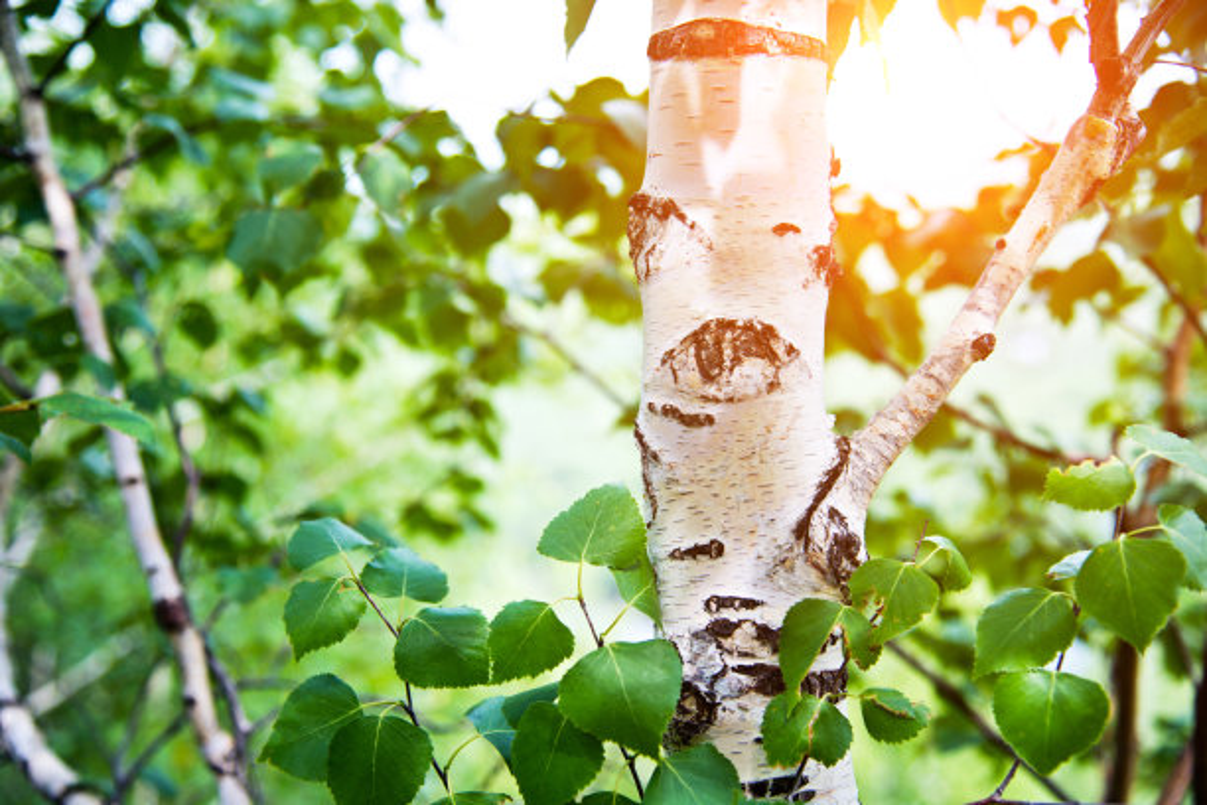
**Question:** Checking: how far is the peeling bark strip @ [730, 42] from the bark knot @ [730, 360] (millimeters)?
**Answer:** 127mm

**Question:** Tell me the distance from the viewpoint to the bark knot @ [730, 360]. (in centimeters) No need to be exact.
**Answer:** 39cm

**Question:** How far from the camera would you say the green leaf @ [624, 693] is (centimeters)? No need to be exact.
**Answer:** 35cm

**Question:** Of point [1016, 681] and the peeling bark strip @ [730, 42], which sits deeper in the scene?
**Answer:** the peeling bark strip @ [730, 42]

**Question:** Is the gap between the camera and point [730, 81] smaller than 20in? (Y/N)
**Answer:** Y

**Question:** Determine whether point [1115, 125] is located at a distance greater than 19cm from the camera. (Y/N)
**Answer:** Y

